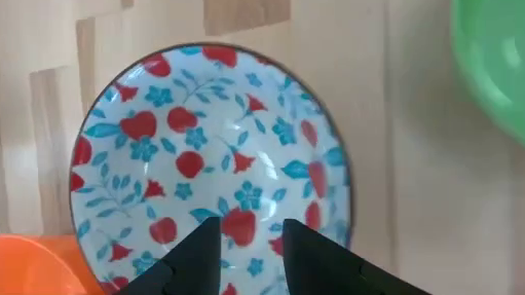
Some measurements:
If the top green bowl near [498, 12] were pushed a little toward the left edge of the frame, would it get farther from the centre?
no
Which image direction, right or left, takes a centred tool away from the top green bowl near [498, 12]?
left
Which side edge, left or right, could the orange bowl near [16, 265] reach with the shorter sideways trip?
left
